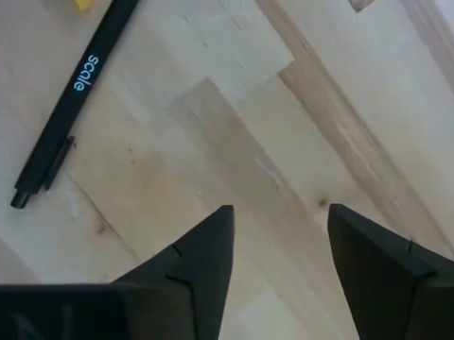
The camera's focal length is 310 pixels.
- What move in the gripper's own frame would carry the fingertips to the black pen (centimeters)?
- 11.5 cm to the left / 1.3 cm up / 5.4 cm forward
